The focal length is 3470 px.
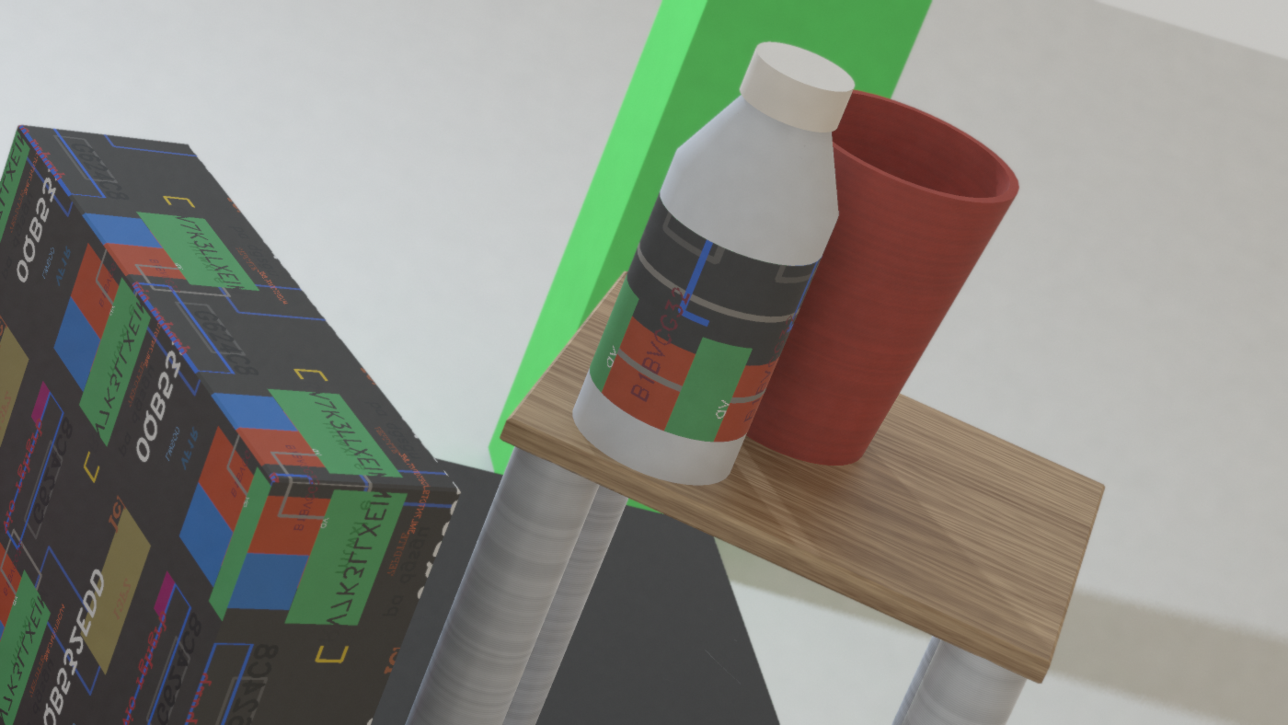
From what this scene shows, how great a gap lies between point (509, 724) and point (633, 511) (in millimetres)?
446

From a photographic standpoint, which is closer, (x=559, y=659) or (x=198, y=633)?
(x=198, y=633)

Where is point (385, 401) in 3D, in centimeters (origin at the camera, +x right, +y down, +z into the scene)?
(-7.1, 1.1, 94.6)

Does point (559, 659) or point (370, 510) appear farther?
point (559, 659)

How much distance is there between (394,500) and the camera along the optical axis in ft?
2.973

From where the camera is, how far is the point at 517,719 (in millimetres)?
1178

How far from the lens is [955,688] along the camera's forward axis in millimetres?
1006

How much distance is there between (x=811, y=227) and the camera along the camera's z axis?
0.984 m

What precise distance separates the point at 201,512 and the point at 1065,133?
453.0 centimetres

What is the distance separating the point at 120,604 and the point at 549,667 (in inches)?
9.96

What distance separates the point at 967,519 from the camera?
3.489 ft

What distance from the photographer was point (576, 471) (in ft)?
3.316

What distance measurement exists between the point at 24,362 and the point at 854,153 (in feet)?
0.860

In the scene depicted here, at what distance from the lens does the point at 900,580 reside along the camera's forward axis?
1.008 metres

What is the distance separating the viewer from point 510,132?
450.5 centimetres

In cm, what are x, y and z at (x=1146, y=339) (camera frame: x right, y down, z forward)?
(67.7, -3.0, 467.7)

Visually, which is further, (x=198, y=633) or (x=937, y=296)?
(x=937, y=296)
